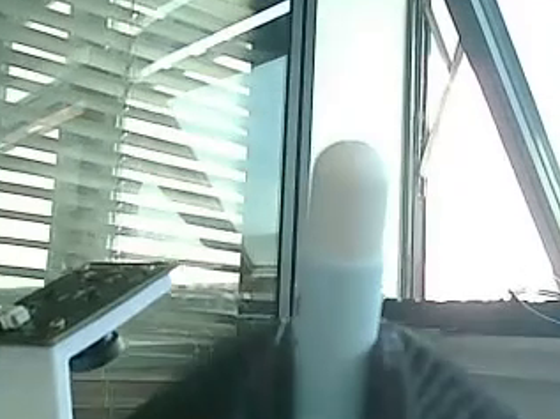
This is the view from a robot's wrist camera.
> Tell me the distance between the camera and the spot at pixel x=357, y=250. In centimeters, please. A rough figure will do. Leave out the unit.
12
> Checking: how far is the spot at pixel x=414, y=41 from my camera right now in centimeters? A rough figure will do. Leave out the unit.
99
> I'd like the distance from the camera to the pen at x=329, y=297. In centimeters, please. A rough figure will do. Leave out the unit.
12
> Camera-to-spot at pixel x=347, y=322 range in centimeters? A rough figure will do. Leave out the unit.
12
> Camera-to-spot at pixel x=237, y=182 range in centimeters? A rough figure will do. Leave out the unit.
89
